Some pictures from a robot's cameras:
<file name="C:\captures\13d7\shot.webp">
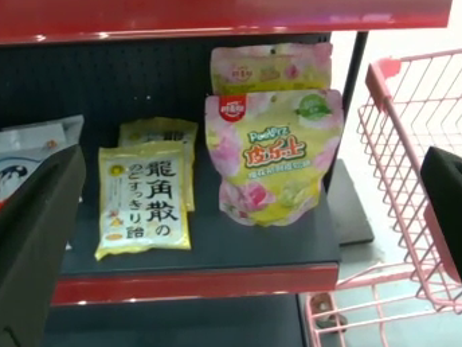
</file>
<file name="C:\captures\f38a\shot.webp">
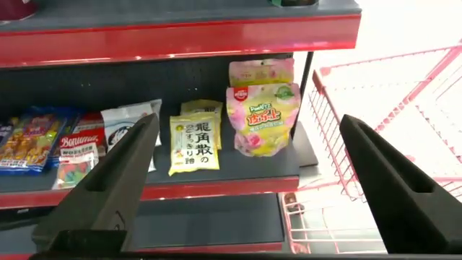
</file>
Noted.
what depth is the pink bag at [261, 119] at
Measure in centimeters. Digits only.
56
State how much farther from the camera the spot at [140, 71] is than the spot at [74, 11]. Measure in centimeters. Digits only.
39
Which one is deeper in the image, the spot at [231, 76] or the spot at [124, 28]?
spot at [231, 76]
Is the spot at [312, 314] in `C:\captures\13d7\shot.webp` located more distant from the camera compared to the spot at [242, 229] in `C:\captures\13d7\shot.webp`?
Yes
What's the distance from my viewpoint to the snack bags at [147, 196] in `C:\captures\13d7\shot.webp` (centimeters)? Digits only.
64
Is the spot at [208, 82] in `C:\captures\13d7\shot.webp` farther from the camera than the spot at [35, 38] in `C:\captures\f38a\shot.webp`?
Yes
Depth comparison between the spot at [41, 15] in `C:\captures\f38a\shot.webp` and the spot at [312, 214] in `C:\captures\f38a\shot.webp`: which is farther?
spot at [312, 214] in `C:\captures\f38a\shot.webp`
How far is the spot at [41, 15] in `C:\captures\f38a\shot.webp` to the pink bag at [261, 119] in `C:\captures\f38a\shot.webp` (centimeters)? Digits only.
43
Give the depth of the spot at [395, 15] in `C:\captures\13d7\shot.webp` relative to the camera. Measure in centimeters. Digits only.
29
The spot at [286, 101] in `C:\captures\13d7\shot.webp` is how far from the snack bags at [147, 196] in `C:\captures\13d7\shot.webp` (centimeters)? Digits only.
25
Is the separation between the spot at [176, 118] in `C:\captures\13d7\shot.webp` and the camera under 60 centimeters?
No
